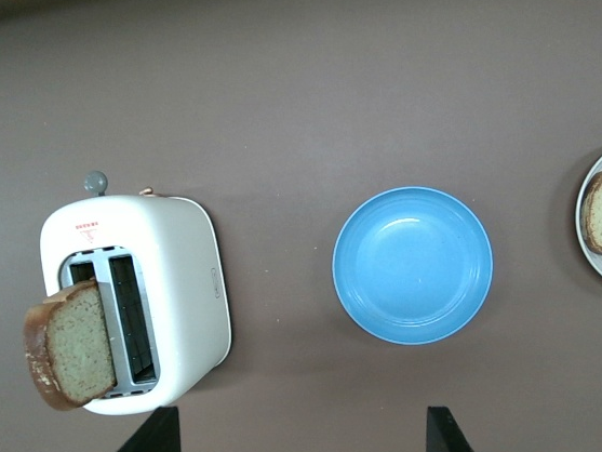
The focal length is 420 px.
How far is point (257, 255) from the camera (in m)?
0.56
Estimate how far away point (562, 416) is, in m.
0.55
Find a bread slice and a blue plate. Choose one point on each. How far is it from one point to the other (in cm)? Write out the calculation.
Bread slice: at (66, 335), depth ≈ 36.2 cm
Blue plate: at (412, 260), depth ≈ 53.6 cm
Difference in the image plane ≈ 34.1 cm
Depth difference = 53.6 − 36.2 = 17.4 cm
Distance = √(difference in the image plane² + depth difference²) = √(34.1² + 17.4²) = 38.3 cm
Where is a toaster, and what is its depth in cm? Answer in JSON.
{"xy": [148, 249], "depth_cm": 40.3}
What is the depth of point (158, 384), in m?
0.41
